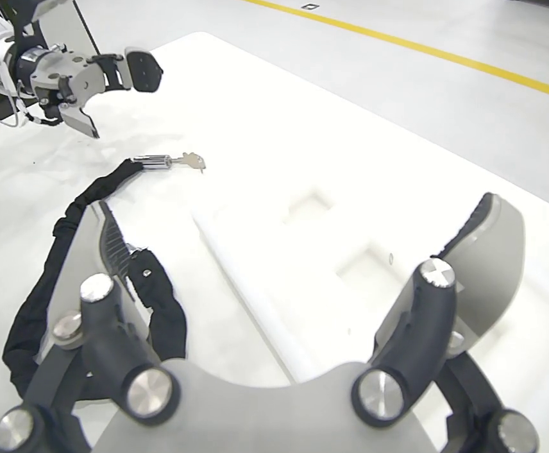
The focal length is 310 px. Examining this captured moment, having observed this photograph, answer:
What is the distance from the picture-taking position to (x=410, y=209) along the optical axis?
30.5 cm

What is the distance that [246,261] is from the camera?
0.29m

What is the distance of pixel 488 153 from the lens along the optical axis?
3.866 ft

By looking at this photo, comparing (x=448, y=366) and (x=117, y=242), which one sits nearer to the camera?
(x=448, y=366)

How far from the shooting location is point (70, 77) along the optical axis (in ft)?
1.06

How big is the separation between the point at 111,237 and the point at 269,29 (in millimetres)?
2492

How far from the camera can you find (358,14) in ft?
6.85

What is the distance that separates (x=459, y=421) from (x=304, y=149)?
0.37 meters

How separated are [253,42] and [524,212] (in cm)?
218.1

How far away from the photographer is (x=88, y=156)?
1.502 ft

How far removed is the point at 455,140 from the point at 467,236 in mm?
1415

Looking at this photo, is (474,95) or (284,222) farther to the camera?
(474,95)

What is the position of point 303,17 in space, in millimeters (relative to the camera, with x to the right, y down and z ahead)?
(219, -1637, 2169)

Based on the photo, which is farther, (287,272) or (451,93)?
(451,93)

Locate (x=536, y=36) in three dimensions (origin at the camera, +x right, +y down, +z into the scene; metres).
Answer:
(1.688, -1.196, 1.669)

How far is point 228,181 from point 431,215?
0.24m

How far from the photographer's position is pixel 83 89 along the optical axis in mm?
335

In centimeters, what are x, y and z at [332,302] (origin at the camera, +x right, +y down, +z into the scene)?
(4.7, 6.3, 26.3)

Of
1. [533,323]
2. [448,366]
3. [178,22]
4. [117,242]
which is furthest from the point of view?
[178,22]

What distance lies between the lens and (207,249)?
344 millimetres

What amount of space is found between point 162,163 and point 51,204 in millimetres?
157

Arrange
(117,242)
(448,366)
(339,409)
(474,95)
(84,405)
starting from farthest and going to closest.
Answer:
(474,95) > (84,405) > (117,242) > (448,366) > (339,409)

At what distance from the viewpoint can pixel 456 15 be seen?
193.7cm
